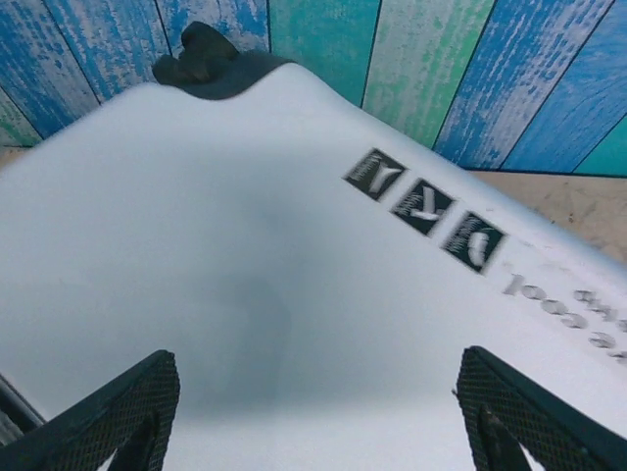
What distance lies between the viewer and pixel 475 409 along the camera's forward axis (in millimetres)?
85

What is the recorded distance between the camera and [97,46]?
1.165ft

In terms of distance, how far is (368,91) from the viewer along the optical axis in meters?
0.394

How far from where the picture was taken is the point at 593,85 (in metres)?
0.376

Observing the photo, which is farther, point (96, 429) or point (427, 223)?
point (427, 223)

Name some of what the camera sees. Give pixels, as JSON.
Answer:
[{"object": "black wheel", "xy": [201, 59]}]

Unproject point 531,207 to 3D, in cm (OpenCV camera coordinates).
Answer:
(25.1, -3.3, 44.2)

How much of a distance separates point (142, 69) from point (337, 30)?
19.6 centimetres

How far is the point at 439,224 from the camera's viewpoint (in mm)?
177

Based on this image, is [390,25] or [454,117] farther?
[454,117]

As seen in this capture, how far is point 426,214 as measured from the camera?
0.178 m

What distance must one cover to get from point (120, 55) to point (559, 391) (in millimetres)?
425

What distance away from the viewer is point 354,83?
38.6 centimetres

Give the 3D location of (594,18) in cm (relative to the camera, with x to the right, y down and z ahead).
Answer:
(23.6, -18.4, 32.1)

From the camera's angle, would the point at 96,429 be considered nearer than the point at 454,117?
Yes

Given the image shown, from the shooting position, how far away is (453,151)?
46.4cm

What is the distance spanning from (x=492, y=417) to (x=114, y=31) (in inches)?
16.07

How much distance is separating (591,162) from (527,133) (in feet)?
0.355
